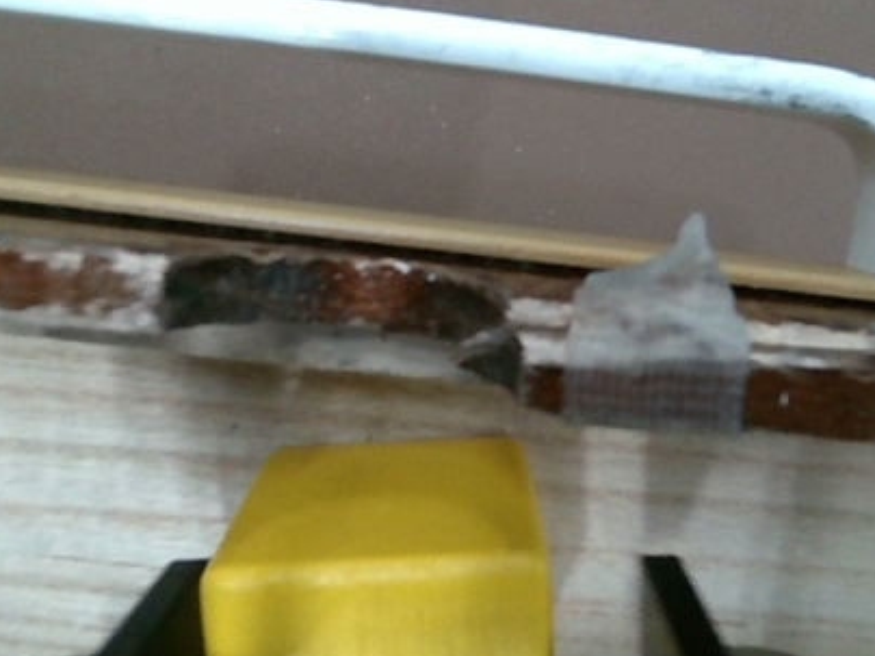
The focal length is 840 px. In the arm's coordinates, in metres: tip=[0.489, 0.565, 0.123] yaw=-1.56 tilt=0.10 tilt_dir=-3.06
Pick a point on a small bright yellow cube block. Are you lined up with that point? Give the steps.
Small bright yellow cube block: at (384, 641)
Going straight down, the gripper lands at: (426, 581)
Error right in the picture ≈ -0.003 m
Error up in the picture ≈ 0.020 m, ignoring height (the point only appears below the landing spot because of the viewpoint)
Picture right, in the arm's axes = (cos(yaw), sin(yaw)) = (cos(-1.56), sin(-1.56)) = (0.011, -1.000)
Picture up, in the arm's axes = (-sin(yaw), cos(yaw)) = (1.000, 0.011)
Move = error right × picture right + error up × picture up = -0.003 × (0.011, -1.000) + 0.020 × (1.000, 0.011) = (0.020, 0.003) m
Target = tip + move = (0.489, 0.565) + (0.020, 0.003) = (0.509, 0.568) m
Length of the move = √(0.020² + 0.003²) = 0.02022 m
Lined up (within 0.02 m)? 0.02022 ≥ 0.02, so no
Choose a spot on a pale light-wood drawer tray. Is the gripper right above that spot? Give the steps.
Pale light-wood drawer tray: at (46, 447)
Going straight down, the gripper lands at: (426, 581)
Error right in the picture ≈ -0.070 m
Error up in the picture ≈ 0.030 m
Picture right, in the arm's axes = (cos(yaw), sin(yaw)) = (cos(-1.56), sin(-1.56)) = (0.011, -1.000)
Picture up, in the arm's axes = (-sin(yaw), cos(yaw)) = (1.000, 0.011)
Move = error right × picture right + error up × picture up = -0.070 × (0.011, -1.000) + 0.030 × (1.000, 0.011) = (0.029, 0.070) m
Target = tip + move = (0.489, 0.565) + (0.029, 0.070) = (0.518, 0.635) m
Length of the move = √(0.029² + 0.070²) = 0.076 m
Lined up (within 0.02 m)? 0.076 ≥ 0.02, so no
